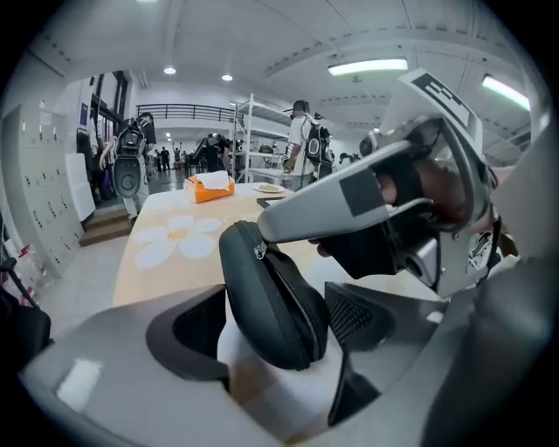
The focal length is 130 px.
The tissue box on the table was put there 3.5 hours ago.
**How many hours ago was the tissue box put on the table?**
The tissue box was put there 3.5 hours ago.

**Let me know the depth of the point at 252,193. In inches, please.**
20.4 inches.

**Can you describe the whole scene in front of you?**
I'm in a large indoor space with bright ceiling lights, lockers on the left and shelving further back. My gripper is around a dark zippered case at a table with a flower pattern, and another gripper device reaches in from the right. Several people are in the background, some wearing gear on their backs.

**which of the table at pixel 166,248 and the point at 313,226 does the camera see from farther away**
The table at pixel 166,248.

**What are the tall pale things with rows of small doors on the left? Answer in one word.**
Lockers

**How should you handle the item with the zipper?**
Grip it gently but firmly, avoiding the zipper.

